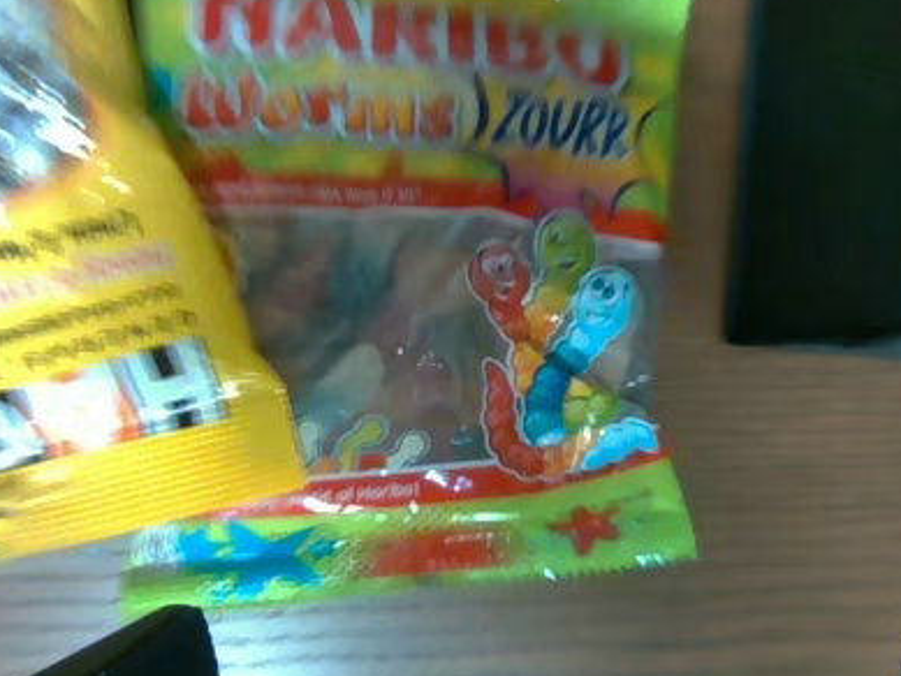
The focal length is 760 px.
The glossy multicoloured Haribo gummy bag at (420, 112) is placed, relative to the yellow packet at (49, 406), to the right in this shot.
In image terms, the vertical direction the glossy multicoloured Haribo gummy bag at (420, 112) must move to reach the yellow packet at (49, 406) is down.
